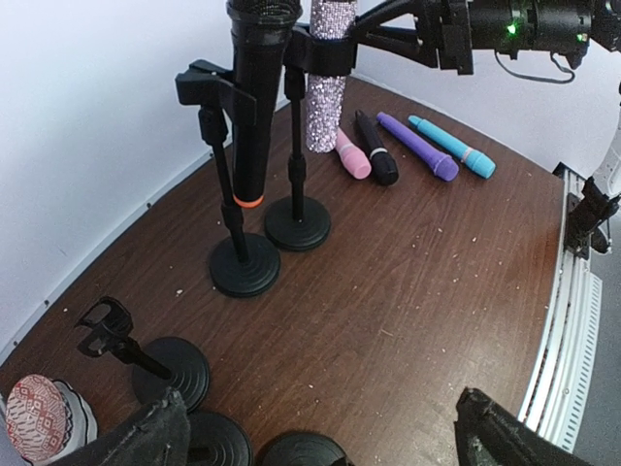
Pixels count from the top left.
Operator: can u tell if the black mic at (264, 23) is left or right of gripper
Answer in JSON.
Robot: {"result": "left"}
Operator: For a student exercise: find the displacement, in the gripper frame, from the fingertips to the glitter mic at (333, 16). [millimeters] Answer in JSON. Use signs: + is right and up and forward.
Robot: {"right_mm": 9, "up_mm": 170, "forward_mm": 242}
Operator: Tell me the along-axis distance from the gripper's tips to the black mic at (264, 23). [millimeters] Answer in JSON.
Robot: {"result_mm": 143}
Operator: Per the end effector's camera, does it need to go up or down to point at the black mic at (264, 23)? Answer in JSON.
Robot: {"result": "up"}
